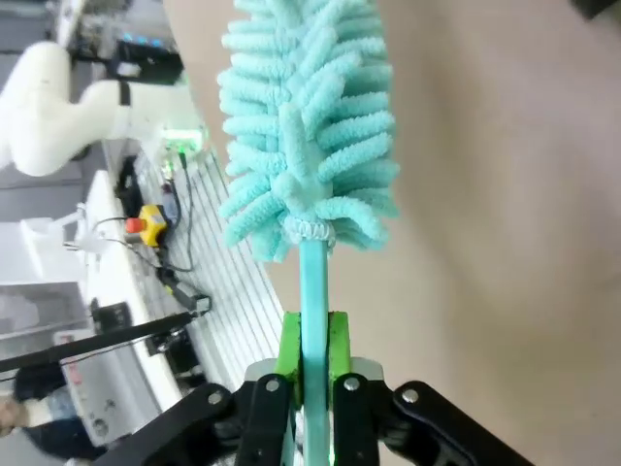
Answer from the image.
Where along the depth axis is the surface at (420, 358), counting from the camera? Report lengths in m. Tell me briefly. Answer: Close to 0.306 metres.
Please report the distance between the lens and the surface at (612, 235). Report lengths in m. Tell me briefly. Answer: About 0.190 metres from the camera.
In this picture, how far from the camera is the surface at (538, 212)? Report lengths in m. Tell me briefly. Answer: The surface at (538, 212) sits about 0.228 metres away.
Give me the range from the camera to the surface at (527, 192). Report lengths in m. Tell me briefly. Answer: Its depth is about 0.232 metres.
